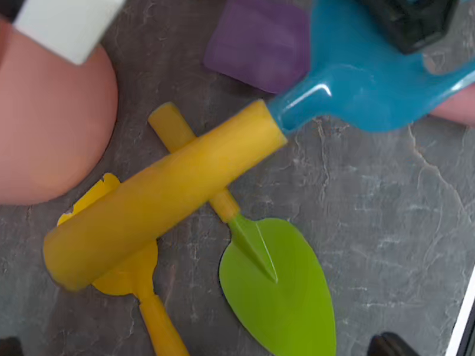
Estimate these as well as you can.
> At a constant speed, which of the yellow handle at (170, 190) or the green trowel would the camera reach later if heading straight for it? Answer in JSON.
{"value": "the green trowel"}
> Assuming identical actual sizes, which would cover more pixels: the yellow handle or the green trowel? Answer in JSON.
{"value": "the yellow handle"}
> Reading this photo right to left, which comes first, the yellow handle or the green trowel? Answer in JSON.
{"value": "the green trowel"}
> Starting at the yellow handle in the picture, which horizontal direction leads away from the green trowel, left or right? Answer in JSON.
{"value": "left"}
